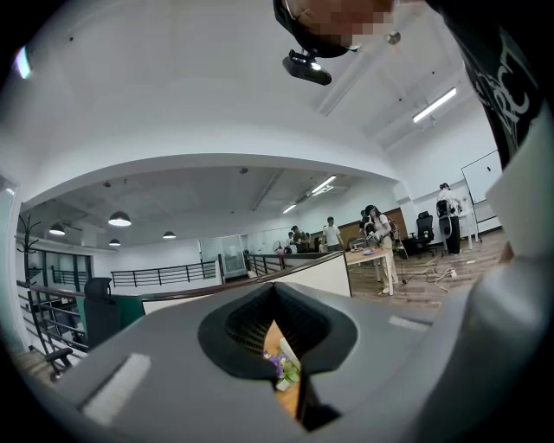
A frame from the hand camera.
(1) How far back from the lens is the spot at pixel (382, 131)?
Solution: 8.8 ft
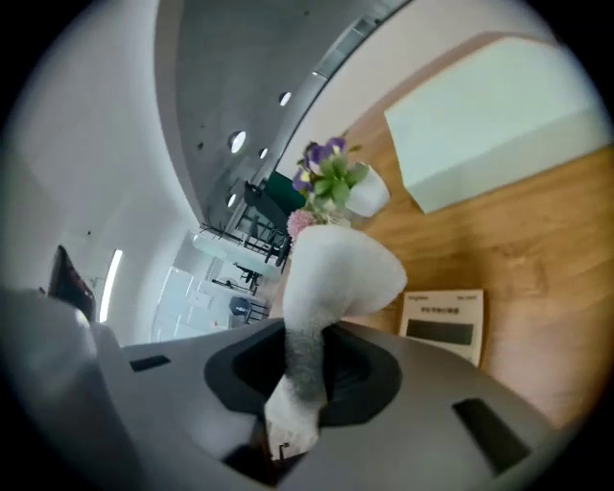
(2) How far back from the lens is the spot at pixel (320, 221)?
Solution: 0.9 ft
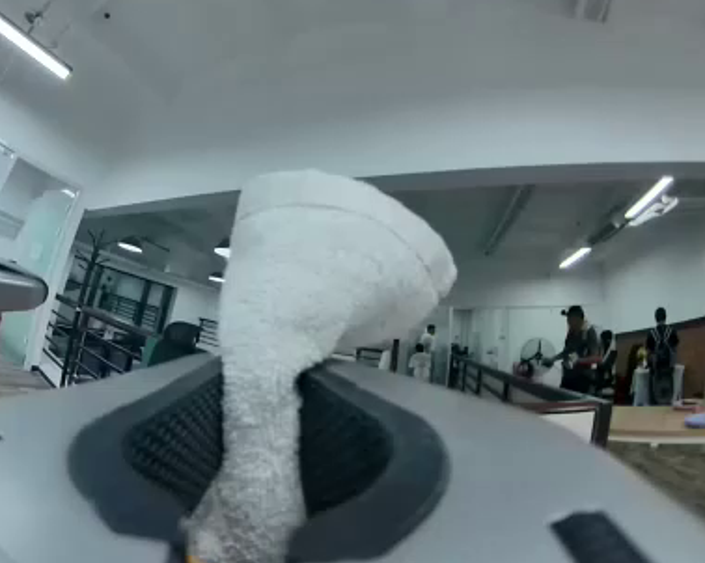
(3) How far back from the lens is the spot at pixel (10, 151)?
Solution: 4.1 ft
